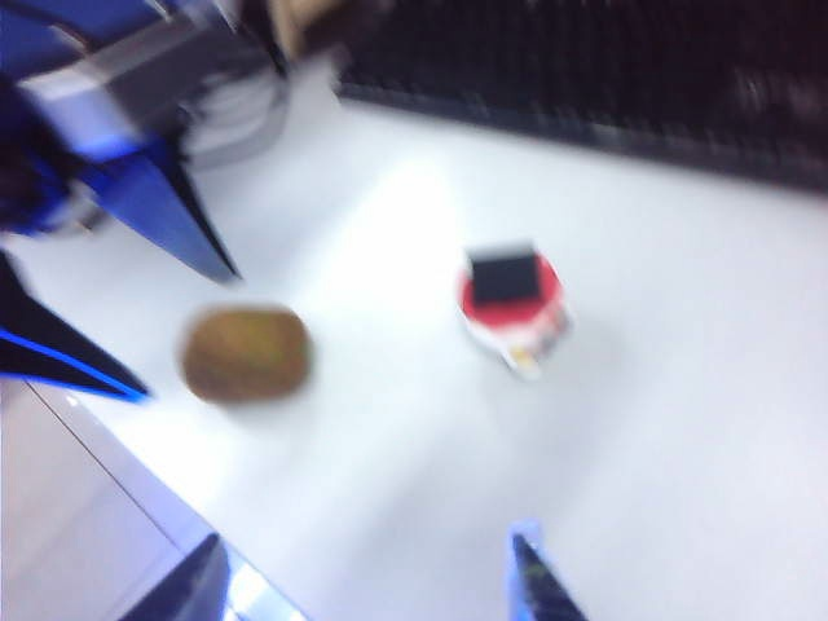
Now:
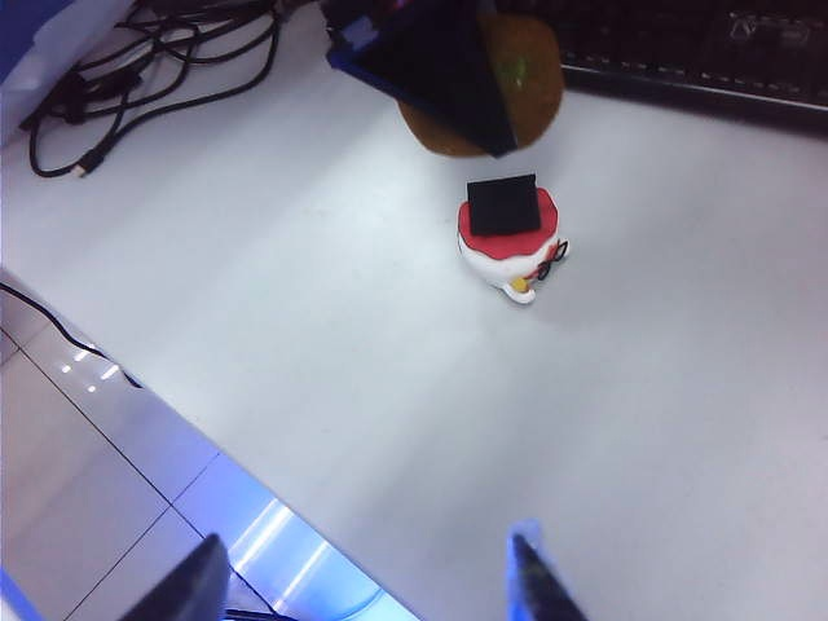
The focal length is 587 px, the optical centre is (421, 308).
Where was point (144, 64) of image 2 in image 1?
hidden
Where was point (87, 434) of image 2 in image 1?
[91, 471]
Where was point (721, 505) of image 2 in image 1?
[732, 600]
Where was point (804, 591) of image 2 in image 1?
out of view
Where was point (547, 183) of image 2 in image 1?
[547, 248]
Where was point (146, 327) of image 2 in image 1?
hidden
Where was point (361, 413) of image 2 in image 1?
[355, 487]
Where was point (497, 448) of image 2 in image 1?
[496, 530]
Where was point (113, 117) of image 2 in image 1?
hidden
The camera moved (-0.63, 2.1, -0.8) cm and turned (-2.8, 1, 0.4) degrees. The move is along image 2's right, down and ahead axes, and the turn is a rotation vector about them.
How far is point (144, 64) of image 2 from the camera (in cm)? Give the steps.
Same point in image 1: hidden, so can't triangulate
Depth: about 52.1 cm
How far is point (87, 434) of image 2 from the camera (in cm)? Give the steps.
Same point in image 1: (91, 471)
Lens distortion: small
With the camera's turn undone = (91, 471) rotated by (2.8, -1, -0.4) degrees = (83, 444)
Disparity in y = 444 - 434 = 10 px
Pixels from centre = 444 - 308 = 136 px
Depth = (focal length * move down - pixels from centre * move ahead) / disparity = (587 * 2.1 - 136 * (-0.8)) / 10 = (1232.7 - (-108.8)) / 10 = 1341.5 / 10 = 134.2 cm
